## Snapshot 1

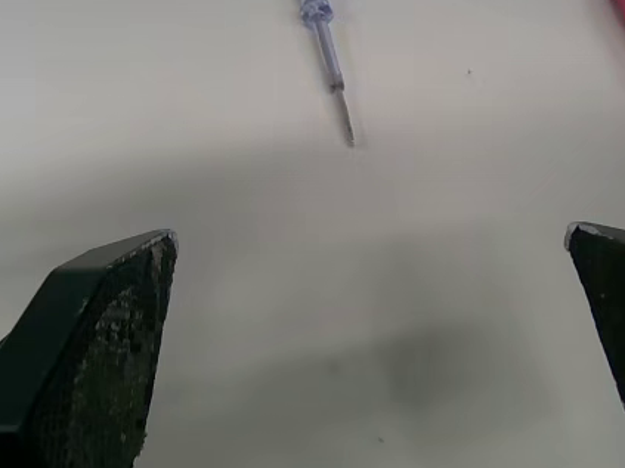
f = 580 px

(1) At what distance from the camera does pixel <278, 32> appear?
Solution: Pixel <278, 32> sits about 19.2 centimeters away.
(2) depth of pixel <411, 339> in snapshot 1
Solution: Maybe 13.6 centimeters.
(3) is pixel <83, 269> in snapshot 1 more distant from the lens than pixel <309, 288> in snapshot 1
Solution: Nope
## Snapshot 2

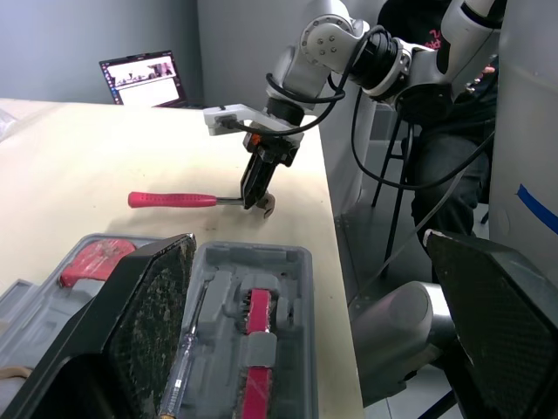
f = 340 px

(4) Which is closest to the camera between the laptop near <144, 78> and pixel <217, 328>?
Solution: That would be pixel <217, 328>.
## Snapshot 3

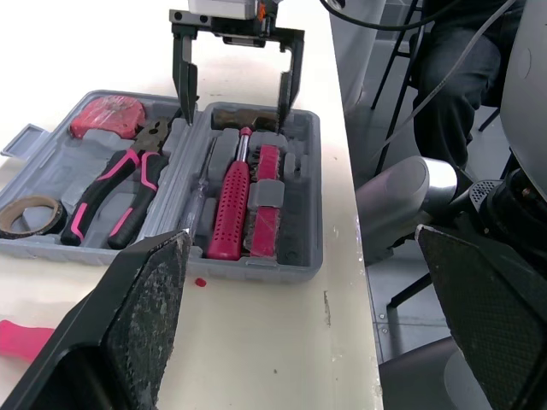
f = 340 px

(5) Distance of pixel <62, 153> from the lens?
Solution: Estimated at 28.5 centimeters.
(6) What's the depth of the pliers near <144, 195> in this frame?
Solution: Looks like 25.5 centimeters.
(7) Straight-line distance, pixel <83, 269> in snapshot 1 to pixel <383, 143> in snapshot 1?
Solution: About 11.2 centimeters apart.
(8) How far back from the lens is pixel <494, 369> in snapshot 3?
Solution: About 6.9 centimeters.
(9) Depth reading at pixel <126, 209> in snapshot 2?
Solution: I'd estimate 42.4 centimeters.
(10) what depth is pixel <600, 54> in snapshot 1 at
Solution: The depth is 20.3 centimeters.
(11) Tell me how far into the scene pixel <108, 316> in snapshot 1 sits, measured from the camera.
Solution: I'd estimate 7.3 centimeters.
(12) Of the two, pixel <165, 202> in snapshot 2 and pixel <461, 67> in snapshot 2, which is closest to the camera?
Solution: Should be pixel <461, 67> in snapshot 2.
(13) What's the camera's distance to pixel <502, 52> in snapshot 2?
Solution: Maybe 24.8 centimeters.
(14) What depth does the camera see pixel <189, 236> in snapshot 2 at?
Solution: 10.0 centimeters, roughly.
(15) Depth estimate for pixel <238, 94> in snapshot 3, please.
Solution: Maybe 38.7 centimeters.
